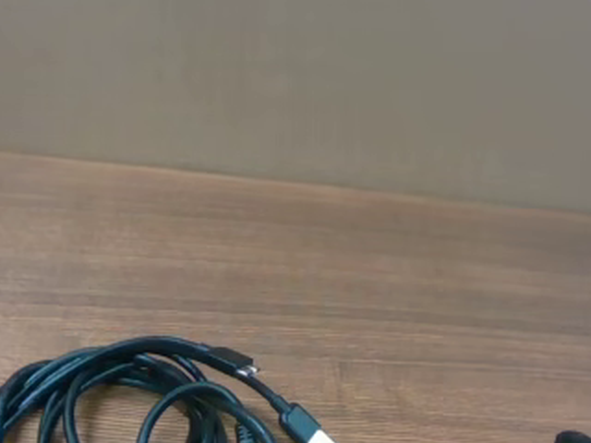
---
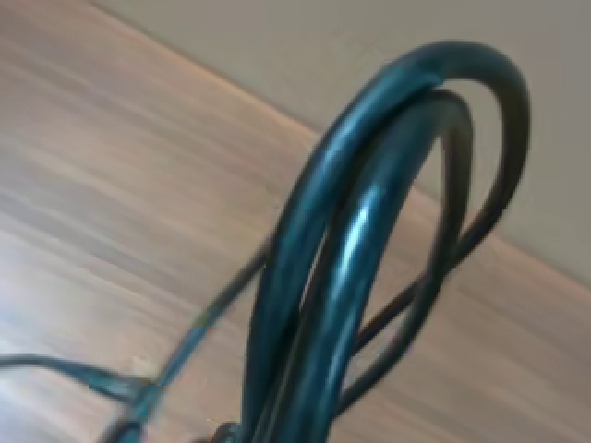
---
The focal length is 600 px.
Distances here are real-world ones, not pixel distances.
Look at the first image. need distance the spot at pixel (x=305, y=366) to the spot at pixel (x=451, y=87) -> 350 mm
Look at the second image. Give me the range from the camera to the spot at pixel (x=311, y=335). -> 68 mm
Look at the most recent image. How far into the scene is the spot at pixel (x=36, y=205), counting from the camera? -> 468 mm
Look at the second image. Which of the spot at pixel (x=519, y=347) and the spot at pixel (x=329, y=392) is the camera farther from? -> The spot at pixel (x=519, y=347)
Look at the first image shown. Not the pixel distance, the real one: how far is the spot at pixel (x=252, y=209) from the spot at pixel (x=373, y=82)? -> 174 mm
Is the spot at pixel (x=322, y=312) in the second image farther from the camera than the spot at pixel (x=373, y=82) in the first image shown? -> No
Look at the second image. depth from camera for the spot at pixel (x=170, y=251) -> 487 mm
